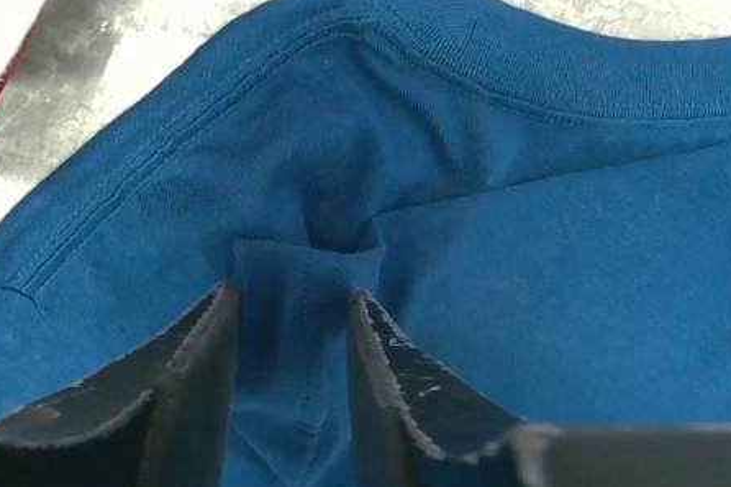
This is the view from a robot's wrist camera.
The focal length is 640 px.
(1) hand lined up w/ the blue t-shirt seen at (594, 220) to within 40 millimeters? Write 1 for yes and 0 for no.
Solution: 0
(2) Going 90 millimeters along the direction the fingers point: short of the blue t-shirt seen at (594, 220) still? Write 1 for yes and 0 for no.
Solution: 0
